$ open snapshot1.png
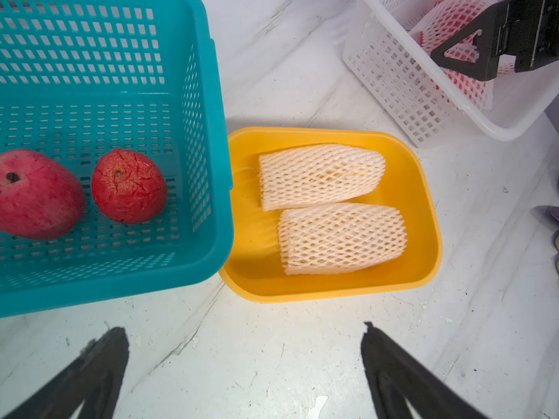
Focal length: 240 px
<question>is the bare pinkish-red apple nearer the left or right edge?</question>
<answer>left</answer>
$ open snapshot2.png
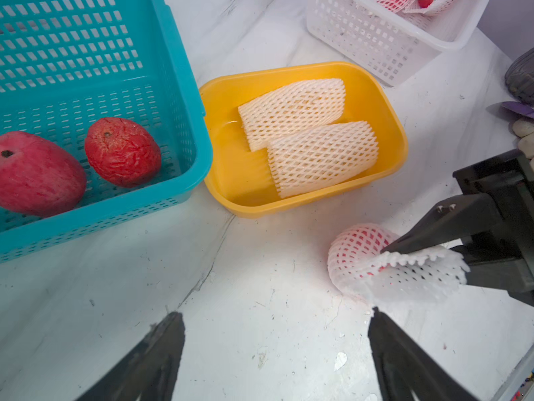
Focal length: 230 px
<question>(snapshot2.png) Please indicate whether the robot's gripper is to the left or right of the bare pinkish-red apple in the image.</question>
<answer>right</answer>
